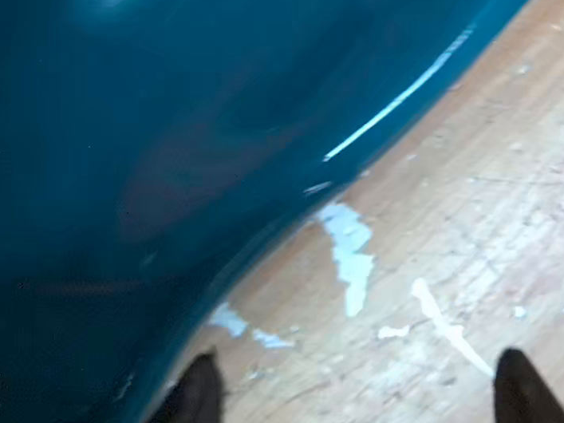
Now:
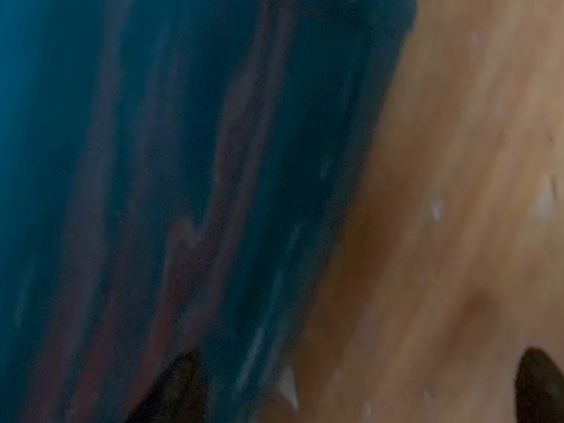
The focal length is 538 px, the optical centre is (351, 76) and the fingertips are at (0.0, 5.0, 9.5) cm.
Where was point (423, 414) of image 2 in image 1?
[464, 191]
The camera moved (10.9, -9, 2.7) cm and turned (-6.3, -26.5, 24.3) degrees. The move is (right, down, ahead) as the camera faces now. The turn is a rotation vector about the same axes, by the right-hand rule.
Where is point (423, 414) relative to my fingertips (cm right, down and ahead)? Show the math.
Match in image 1: (464, 191)
Lens distortion: small
With the camera's turn undone = (464, 191) rotated by (6.3, 26.5, -24.3) degrees = (803, 21)
Parallax in y = 21 − 414 = -393 px
Pixels from centre = 21 − 76 = -55 px
Depth = (focal length × move down − pixels from centre × move ahead) ÷ parallax = (538 × (-9) − (-55) × 2.7) ÷ (-393) = (-4842 − (-148.5)) ÷ (-393) = -4693.5 ÷ (-393) = 11.9 cm
Right of the camera ≈ 1.6 cm
Down from the camera ≈ 7.0 cm
From the fingertips = (right, down, depth) − fingertips = (1.6, 7.0, 11.9) − (0.0, 5.0, 9.5) = (1.6, 2.0, 2.4) cm
Between the fingers? no
